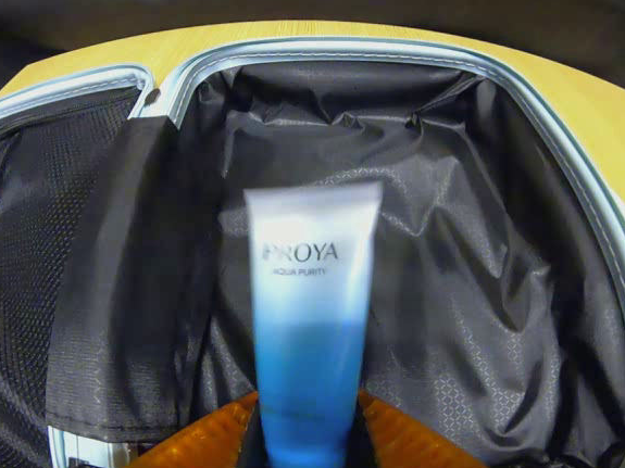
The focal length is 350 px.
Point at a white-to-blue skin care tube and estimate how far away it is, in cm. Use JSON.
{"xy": [319, 282], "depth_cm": 9.1}
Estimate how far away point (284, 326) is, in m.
0.094
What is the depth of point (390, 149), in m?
0.212
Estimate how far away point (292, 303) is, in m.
0.092
